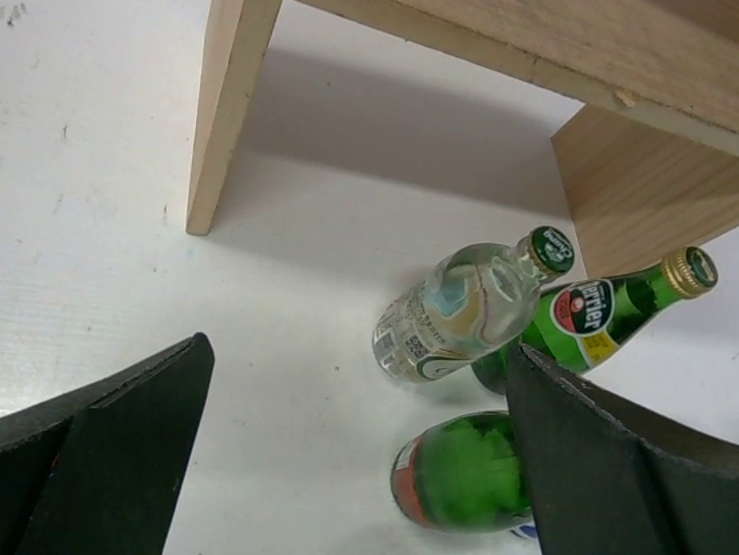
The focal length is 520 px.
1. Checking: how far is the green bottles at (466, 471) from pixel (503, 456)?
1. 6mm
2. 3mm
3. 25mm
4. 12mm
3
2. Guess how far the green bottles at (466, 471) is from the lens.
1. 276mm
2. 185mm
1
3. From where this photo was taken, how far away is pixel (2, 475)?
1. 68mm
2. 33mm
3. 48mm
1
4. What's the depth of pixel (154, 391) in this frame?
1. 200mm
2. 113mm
2
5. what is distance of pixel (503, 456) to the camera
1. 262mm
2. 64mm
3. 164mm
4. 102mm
1
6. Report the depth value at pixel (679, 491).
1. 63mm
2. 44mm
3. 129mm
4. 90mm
1
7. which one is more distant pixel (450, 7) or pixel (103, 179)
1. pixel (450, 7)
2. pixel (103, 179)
2
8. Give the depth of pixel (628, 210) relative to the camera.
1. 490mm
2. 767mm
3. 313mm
1
